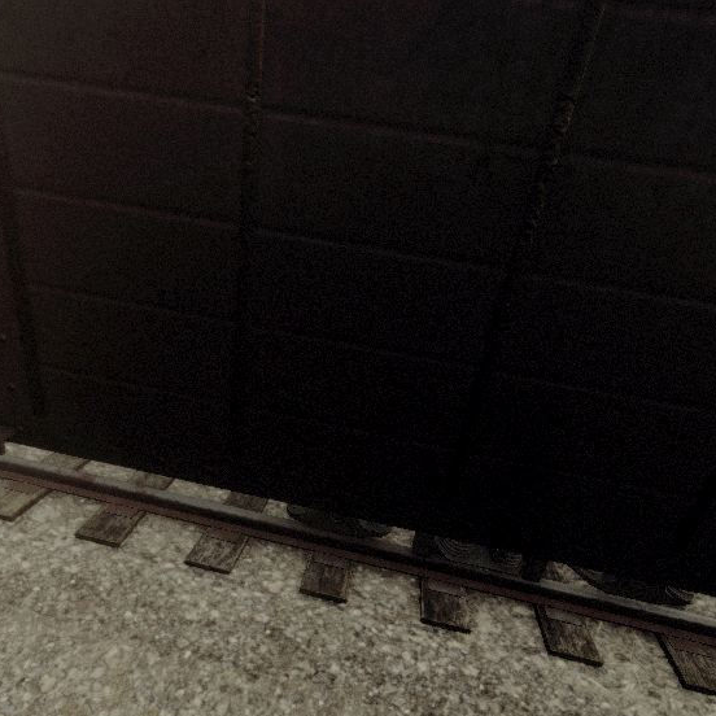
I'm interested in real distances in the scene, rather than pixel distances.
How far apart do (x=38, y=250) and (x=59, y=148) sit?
1.86 ft

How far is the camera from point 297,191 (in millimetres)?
2016

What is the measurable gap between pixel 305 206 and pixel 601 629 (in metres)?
4.04

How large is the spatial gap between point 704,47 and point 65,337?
3348mm

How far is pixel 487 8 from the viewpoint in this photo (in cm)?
171

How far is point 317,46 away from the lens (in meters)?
1.82

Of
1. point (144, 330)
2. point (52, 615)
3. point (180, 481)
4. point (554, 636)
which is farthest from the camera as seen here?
point (180, 481)

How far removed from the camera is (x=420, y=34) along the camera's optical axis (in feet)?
5.78

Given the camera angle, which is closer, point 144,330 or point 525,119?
point 525,119

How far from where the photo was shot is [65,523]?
140 inches

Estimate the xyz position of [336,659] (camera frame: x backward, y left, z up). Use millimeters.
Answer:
(-2924, 162, -2189)

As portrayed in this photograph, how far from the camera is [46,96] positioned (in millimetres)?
1999

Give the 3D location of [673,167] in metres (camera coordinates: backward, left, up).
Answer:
(-1.82, -1.32, 0.79)

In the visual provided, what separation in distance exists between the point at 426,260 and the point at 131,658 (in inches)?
129

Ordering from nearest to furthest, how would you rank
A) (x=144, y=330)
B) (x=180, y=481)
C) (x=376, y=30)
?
(x=376, y=30) < (x=144, y=330) < (x=180, y=481)

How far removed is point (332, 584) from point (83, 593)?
1924 mm

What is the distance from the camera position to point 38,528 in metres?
3.45

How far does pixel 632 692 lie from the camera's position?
3.02 metres

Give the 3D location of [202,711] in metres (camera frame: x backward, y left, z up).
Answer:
(-2.55, 1.00, -2.28)

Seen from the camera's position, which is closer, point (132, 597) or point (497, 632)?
point (132, 597)

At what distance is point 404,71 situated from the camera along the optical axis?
1.81 metres

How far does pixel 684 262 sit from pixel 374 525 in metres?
2.65

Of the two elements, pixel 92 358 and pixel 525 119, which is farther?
pixel 92 358
